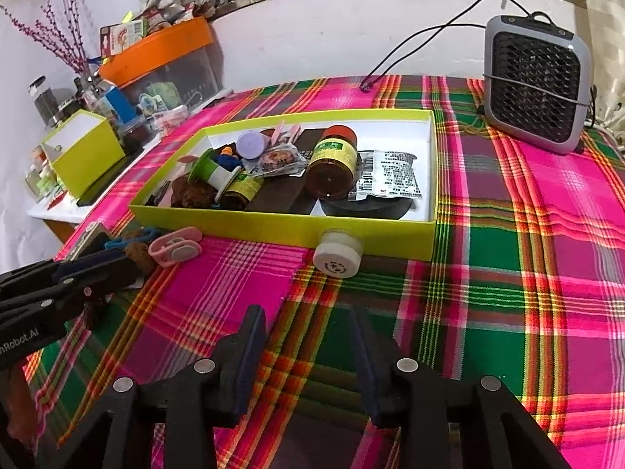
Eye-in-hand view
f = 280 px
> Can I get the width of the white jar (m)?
0.027 m
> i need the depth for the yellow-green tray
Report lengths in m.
0.183 m
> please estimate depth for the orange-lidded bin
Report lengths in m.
0.408 m
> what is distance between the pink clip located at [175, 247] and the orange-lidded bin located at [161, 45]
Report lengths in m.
0.486 m
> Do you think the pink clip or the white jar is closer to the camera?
the white jar
